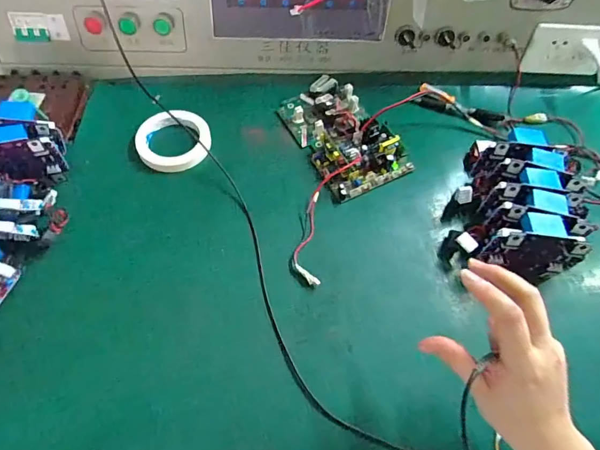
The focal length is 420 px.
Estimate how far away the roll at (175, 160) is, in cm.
59.9
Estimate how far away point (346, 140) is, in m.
0.588
